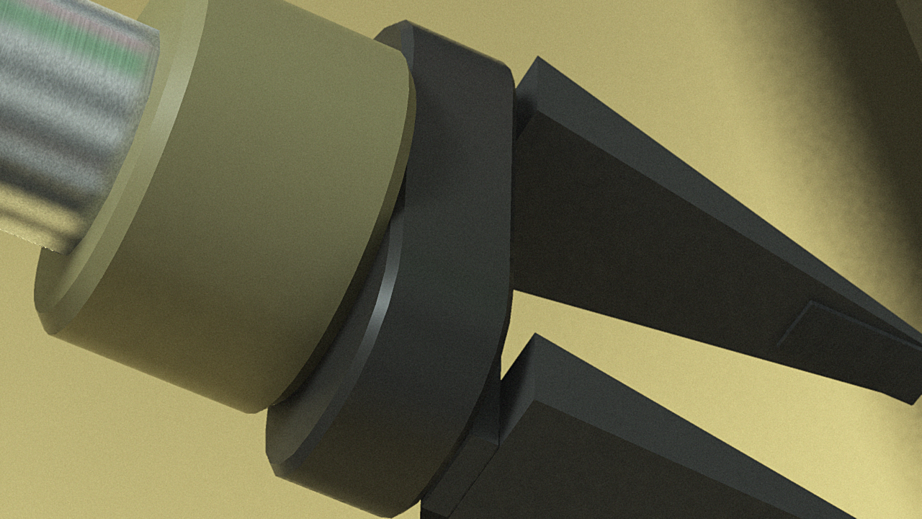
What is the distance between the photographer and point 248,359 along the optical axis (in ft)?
1.98

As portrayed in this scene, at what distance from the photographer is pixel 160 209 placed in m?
0.59

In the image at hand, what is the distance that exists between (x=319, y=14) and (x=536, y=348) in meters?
0.31

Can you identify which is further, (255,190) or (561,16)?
(561,16)

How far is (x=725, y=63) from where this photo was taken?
882 millimetres

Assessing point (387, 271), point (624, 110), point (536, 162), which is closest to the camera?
point (387, 271)

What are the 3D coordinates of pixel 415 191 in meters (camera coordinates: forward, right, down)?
(0.607, -0.008, -0.012)

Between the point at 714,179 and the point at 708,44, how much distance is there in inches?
1.83

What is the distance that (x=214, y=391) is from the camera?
0.62 meters

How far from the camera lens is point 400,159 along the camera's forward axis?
1.976ft

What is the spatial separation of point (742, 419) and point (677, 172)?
15.0 centimetres

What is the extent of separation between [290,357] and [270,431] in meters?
0.02

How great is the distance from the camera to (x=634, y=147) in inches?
26.28

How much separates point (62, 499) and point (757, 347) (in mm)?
189

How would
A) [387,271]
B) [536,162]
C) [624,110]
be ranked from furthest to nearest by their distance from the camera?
[624,110] → [536,162] → [387,271]

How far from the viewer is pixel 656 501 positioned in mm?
610

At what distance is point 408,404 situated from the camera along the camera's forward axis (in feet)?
1.93

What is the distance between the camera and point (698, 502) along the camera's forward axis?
2.005 ft

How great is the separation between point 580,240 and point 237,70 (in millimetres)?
105

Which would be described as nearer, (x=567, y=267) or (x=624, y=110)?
(x=567, y=267)

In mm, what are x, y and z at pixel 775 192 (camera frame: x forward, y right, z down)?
(854, 78, -17)

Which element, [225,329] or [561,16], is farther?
[561,16]

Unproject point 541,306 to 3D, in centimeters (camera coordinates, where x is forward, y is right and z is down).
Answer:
(83.1, 1.9, 1.1)
